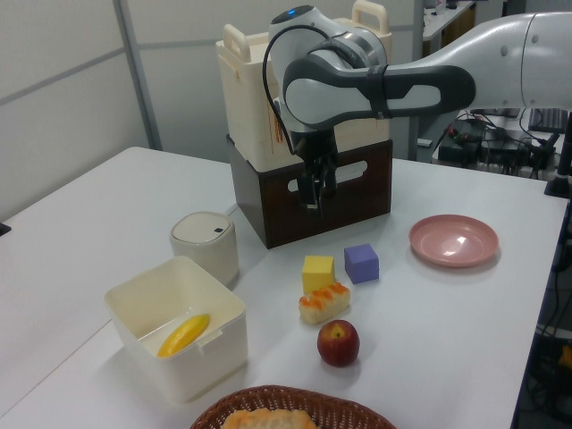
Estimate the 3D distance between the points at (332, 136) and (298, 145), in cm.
6.1
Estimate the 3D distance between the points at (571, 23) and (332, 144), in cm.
41.0
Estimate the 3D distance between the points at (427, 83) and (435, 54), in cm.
3.9
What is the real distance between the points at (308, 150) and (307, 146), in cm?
0.9
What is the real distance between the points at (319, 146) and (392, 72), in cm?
25.7
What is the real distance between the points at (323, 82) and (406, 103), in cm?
10.9
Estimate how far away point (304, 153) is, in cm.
91.6
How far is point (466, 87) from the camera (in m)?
0.64
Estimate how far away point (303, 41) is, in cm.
79.7
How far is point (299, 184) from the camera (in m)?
0.92
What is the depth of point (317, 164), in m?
0.93
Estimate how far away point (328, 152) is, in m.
0.92
